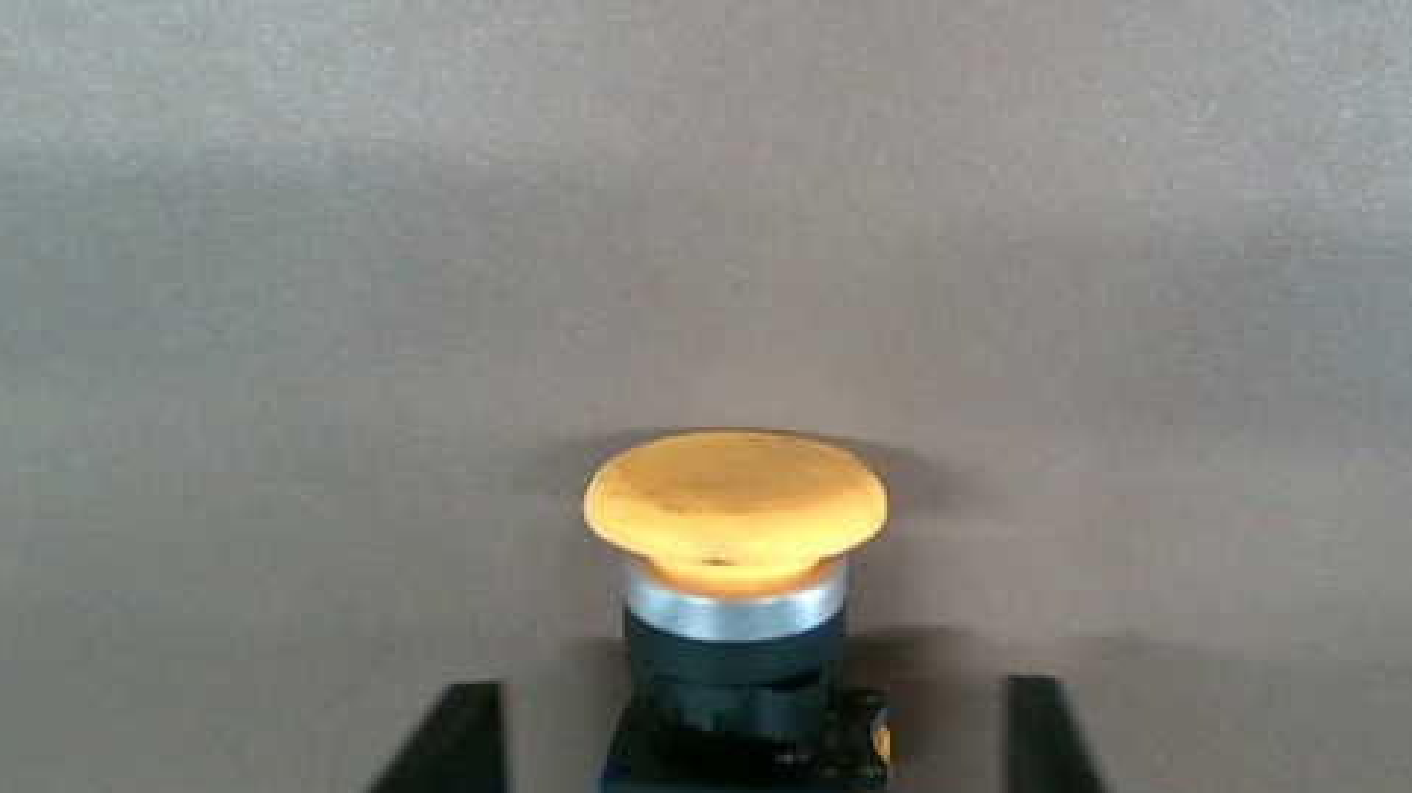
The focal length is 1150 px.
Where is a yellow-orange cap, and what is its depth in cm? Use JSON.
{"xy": [732, 511], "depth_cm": 14.4}
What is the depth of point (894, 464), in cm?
16.5
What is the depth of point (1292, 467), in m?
0.164
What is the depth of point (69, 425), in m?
0.166
